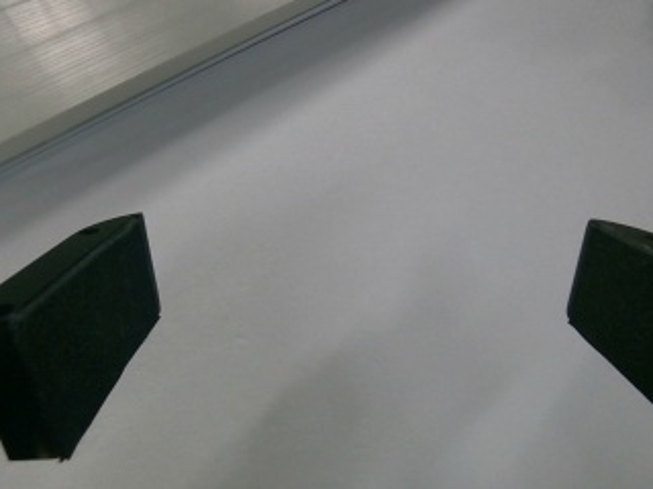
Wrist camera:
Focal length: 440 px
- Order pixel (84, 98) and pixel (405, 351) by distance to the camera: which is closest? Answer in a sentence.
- Of pixel (84, 98) and pixel (405, 351), nearest the camera position is pixel (405, 351).
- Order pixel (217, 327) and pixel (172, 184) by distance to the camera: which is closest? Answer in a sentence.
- Of pixel (217, 327) and pixel (172, 184), nearest the camera position is pixel (217, 327).
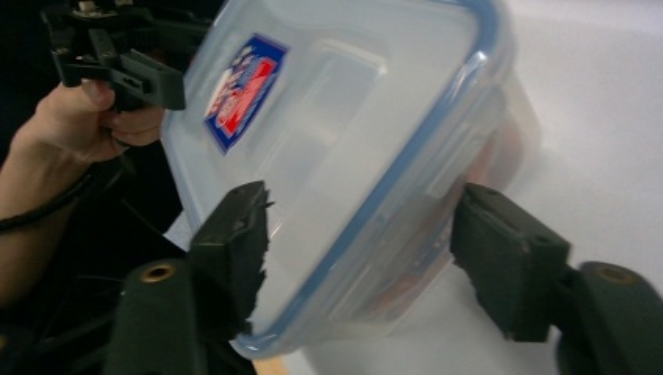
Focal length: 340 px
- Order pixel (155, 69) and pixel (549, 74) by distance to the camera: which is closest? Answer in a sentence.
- Of pixel (155, 69) and pixel (549, 74), nearest the camera position is pixel (549, 74).
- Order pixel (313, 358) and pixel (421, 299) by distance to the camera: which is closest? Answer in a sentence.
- Of pixel (313, 358) and pixel (421, 299), nearest the camera position is pixel (421, 299).
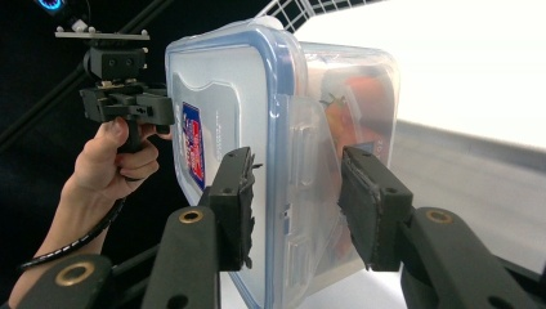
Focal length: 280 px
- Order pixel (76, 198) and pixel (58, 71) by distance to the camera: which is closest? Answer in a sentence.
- Of pixel (76, 198) and pixel (58, 71), nearest the camera position is pixel (76, 198).
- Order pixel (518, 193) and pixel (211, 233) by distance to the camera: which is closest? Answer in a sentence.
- Of pixel (518, 193) and pixel (211, 233), nearest the camera position is pixel (211, 233).
